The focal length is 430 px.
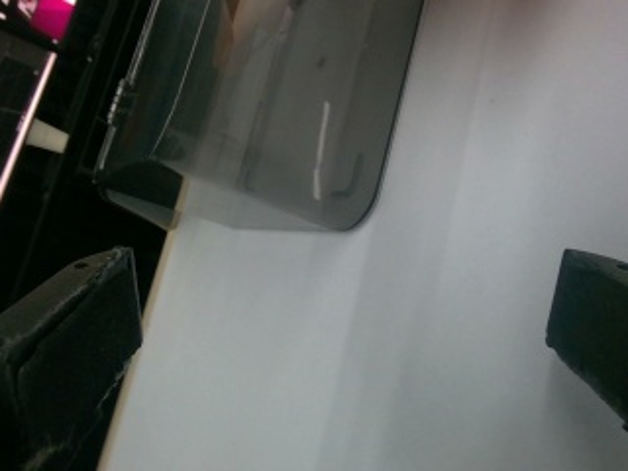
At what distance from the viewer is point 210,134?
15.5 centimetres

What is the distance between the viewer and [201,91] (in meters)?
0.148

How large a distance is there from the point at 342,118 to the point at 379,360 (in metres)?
0.105

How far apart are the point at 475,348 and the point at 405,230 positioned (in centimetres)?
5.7

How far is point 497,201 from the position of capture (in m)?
0.148

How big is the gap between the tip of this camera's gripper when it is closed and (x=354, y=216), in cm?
8.7

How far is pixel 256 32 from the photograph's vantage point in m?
0.159

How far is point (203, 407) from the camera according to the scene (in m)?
0.271

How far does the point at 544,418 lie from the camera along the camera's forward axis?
0.117m

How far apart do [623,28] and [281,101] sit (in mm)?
115

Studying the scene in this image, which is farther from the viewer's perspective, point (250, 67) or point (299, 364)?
point (299, 364)

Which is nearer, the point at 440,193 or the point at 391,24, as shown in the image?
the point at 440,193

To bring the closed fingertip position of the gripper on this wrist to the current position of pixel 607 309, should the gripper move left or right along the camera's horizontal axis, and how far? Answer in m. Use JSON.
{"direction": "right", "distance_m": 0.044}

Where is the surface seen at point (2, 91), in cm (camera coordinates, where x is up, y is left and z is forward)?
(45.4, 97.9, 130.2)

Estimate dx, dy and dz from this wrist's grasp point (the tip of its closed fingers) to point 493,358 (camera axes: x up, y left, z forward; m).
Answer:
(-0.032, -0.048, 0.021)

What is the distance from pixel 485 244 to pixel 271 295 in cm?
13.2

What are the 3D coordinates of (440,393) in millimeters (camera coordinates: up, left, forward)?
(-53, -43, 144)

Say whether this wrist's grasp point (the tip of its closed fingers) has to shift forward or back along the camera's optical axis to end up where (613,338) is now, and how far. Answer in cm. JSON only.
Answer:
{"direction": "back", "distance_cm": 3.7}

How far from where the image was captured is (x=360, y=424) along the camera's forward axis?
0.547 ft

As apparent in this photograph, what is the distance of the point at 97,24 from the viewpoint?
149.9 centimetres

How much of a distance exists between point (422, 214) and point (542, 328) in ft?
0.210

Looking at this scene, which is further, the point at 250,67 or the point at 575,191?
the point at 250,67

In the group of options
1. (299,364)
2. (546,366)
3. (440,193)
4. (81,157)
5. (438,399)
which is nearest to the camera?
(546,366)

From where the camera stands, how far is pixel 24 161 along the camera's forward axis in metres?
1.348

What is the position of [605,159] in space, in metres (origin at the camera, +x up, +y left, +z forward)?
(0.022, -0.084, 0.124)

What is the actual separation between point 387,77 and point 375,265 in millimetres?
92

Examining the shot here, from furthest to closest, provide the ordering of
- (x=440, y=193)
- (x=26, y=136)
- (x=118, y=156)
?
(x=26, y=136)
(x=118, y=156)
(x=440, y=193)
